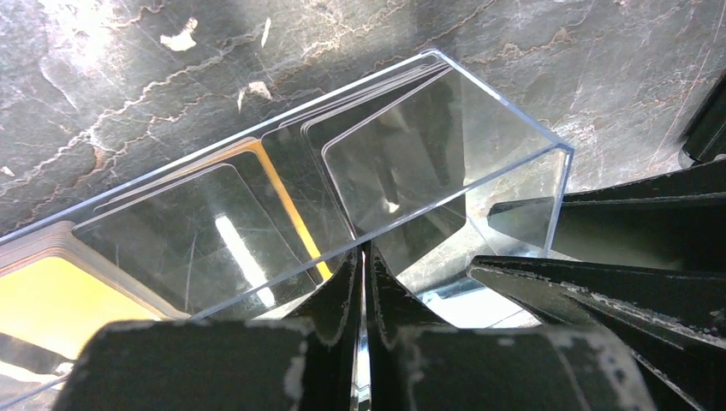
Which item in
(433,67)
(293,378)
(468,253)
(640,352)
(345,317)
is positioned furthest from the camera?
(468,253)

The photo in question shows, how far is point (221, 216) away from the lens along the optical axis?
4.97 inches

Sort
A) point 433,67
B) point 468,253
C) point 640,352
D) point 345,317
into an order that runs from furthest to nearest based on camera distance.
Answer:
point 468,253 → point 433,67 → point 640,352 → point 345,317

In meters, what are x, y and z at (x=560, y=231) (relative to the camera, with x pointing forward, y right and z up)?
(0.146, 0.075, -0.010)

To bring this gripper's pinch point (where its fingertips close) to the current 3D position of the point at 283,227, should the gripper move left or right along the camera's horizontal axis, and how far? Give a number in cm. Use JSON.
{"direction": "left", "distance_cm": 2.8}

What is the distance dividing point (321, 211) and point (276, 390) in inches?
4.05

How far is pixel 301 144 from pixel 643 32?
0.15 metres

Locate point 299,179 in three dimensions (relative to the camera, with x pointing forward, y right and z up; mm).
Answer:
(127, -24, 10)

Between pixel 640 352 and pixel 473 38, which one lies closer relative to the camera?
pixel 640 352

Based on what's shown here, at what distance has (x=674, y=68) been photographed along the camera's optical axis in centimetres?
18.2

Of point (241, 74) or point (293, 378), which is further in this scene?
point (241, 74)

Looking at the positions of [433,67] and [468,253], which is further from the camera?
[468,253]

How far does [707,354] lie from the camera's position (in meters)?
0.10

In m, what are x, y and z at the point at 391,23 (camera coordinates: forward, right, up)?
(0.117, 0.007, 0.058)

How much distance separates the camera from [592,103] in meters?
0.18

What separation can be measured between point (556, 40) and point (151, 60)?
143 mm

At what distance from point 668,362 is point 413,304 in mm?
75

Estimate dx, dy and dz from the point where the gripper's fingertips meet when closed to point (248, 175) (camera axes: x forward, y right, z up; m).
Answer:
(-0.024, -0.038, 0.029)

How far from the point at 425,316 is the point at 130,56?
0.330 ft

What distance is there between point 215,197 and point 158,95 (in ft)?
0.12

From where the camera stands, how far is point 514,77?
15.0 cm

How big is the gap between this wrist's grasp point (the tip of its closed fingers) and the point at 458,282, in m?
0.12

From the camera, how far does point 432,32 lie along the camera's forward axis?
124mm

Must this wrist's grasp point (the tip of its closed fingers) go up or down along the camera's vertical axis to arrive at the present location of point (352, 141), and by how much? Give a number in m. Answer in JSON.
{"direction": "up", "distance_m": 0.041}

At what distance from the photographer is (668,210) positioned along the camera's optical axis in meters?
0.11

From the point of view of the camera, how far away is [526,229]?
0.15 m

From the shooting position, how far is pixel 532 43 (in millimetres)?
142
